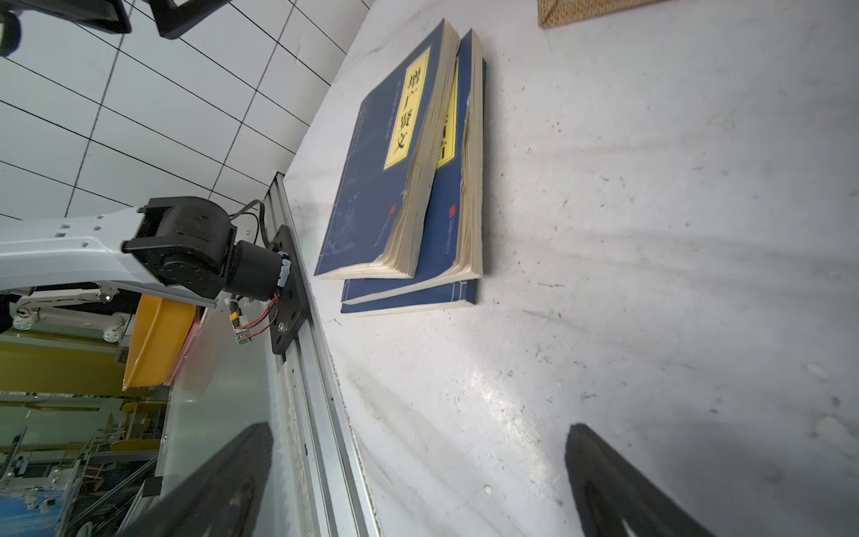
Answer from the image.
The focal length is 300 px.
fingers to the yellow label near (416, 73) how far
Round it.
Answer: 24 cm.
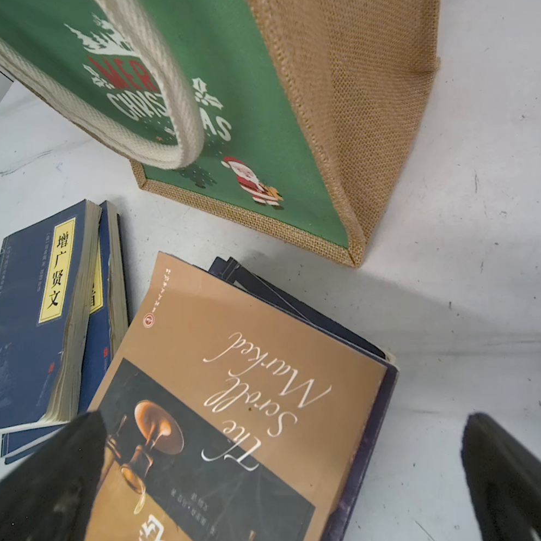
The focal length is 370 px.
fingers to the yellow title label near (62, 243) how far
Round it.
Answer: 34 cm.
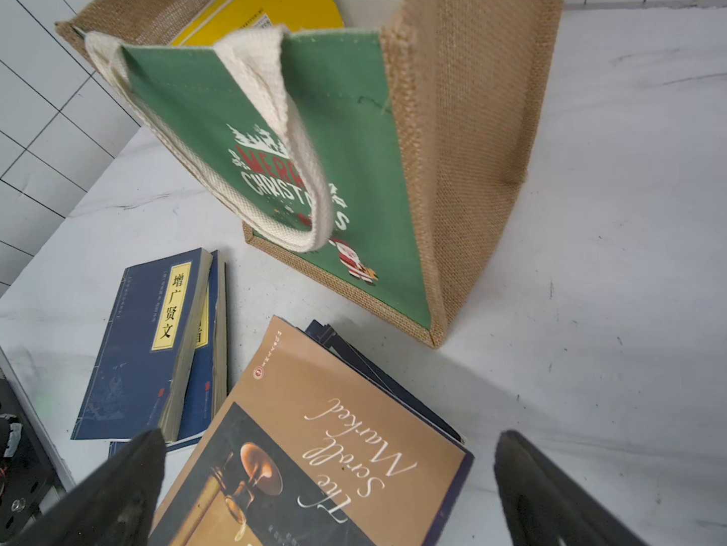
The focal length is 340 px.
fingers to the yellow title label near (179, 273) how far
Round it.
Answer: 34 cm.
